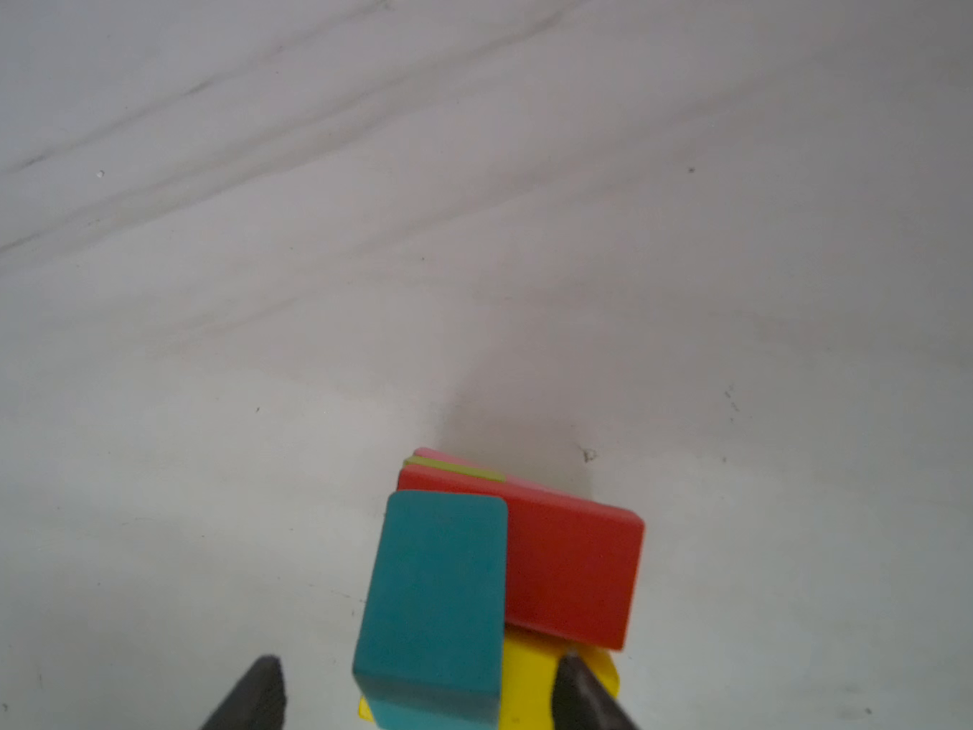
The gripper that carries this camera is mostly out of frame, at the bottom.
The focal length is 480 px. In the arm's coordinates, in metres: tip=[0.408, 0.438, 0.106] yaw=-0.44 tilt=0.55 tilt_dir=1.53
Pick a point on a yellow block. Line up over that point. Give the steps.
Yellow block: pixel (526, 720)
Spot straight below the gripper: (409, 683)
Error right in the image ≈ 0.022 m
Error up in the image ≈ -0.021 m
Image right, in the arm's axes = (cos(yaw), sin(yaw)) = (cos(-0.44), sin(-0.44)) = (0.905, -0.426)
Image up, in the arm's axes = (-sin(yaw), cos(yaw)) = (0.426, 0.905)
Move = error right * image right + error up * image up = 0.022 * (0.905, -0.426) + (-0.021) * (0.426, 0.905) = (0.011, -0.028) m
New position = tip + move = (0.408, 0.438) + (0.011, -0.028) = (0.419, 0.410) m
Length of the move = sqrt(0.011^2 + (-0.028)^2) = 0.030 m
Lined up already (within 0.02 m)? 0.030 >= 0.02, so no
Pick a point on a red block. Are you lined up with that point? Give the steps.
Red block: pixel (570, 575)
Spot straight below the gripper: (409, 683)
Error right in the image ≈ 0.033 m
Error up in the image ≈ 0.013 m
Image right, in the arm's axes = (cos(yaw), sin(yaw)) = (cos(-0.44), sin(-0.44)) = (0.905, -0.426)
Image up, in the arm's axes = (-sin(yaw), cos(yaw)) = (0.426, 0.905)
Move = error right * image right + error up * image up = 0.033 * (0.905, -0.426) + 0.013 * (0.426, 0.905) = (0.035, -0.002) m
New position = tip + move = (0.408, 0.438) + (0.035, -0.002) = (0.443, 0.436) m
Length of the move = sqrt(0.035^2 + (-0.002)^2) = 0.035 m
Lined up (within 0.02 m)? 0.035 >= 0.02, so no
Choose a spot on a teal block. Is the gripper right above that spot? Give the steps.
Teal block: pixel (433, 611)
Spot straight below the gripper: (409, 683)
Error right in the image ≈ 0.003 m
Error up in the image ≈ 0.012 m
Image right, in the arm's axes = (cos(yaw), sin(yaw)) = (cos(-0.44), sin(-0.44)) = (0.905, -0.426)
Image up, in the arm's axes = (-sin(yaw), cos(yaw)) = (0.426, 0.905)
Move = error right * image right + error up * image up = 0.003 * (0.905, -0.426) + 0.012 * (0.426, 0.905) = (0.008, 0.010) m
New position = tip + move = (0.408, 0.438) + (0.008, 0.010) = (0.416, 0.448) m
Length of the move = sqrt(0.008^2 + 0.010^2) = 0.013 m
Lined up (within 0.02 m)? 0.013 < 0.02, so yes
